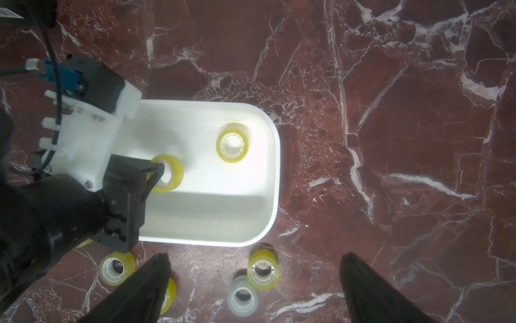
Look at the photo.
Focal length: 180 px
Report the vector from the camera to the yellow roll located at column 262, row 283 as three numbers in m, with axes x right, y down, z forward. (0.013, 0.174, 0.272)
